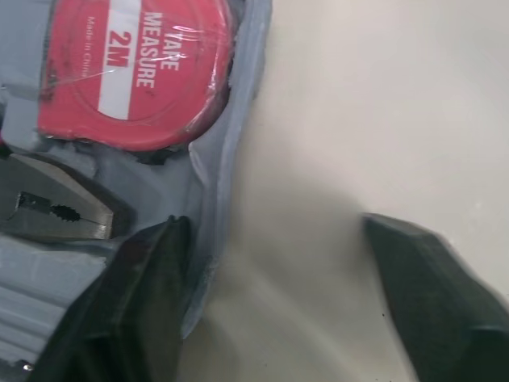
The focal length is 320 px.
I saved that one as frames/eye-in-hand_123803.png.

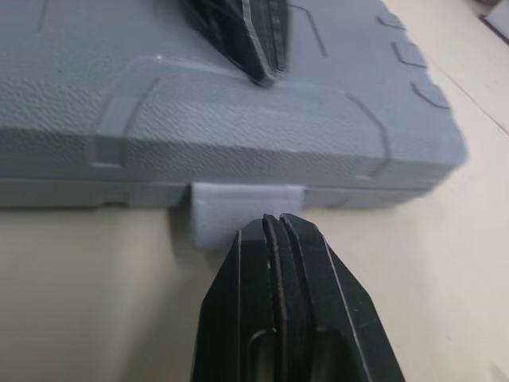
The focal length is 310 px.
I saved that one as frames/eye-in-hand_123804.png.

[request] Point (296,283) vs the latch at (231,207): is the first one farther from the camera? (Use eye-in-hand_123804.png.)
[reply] No
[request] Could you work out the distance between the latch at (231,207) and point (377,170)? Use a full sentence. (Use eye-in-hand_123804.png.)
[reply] The direct distance between the latch at (231,207) and point (377,170) works out to 57 mm.
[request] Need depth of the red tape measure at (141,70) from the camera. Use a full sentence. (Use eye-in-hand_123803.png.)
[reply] The camera is separated from the red tape measure at (141,70) by 92 mm.
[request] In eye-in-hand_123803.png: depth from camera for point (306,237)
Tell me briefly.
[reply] In camera coordinates, point (306,237) has a depth of 105 mm.
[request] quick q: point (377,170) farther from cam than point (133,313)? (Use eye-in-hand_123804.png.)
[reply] Yes
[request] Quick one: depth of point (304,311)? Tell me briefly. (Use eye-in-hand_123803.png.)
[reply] Along the camera's viewing axis, point (304,311) is 104 mm out.
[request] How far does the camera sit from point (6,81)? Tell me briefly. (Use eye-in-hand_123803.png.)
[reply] The camera's distance to point (6,81) comes out to 104 mm.
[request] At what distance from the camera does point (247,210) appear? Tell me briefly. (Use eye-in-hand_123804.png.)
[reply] The range from the camera to point (247,210) is 95 mm.
